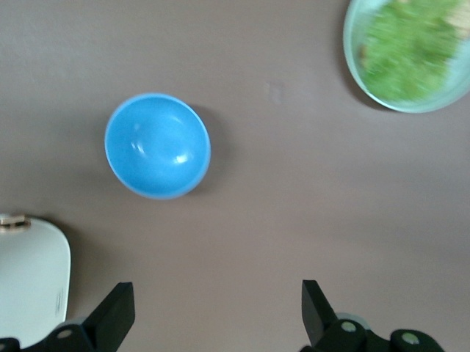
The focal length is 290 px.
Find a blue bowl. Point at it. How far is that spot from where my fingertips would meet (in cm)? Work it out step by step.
Where the fingertips would meet: pixel (219, 286), depth ≈ 16.4 cm
Blue bowl: pixel (157, 143), depth ≈ 41.0 cm
Ahead = object depth - fingertip depth = 41.0 - 16.4 = 24.6 cm
Right of the fingertips ≈ -10.5 cm
Down from the fingertips ≈ -11.4 cm
Straight-line distance = √(ahead² + right² + down²) = √(24.6² + (-10.5)² + (-11.4)²) = 29.1 cm
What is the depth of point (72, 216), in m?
0.444
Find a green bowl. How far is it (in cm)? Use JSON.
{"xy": [459, 87], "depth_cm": 38.8}
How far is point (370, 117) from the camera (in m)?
0.416
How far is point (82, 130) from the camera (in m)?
0.413
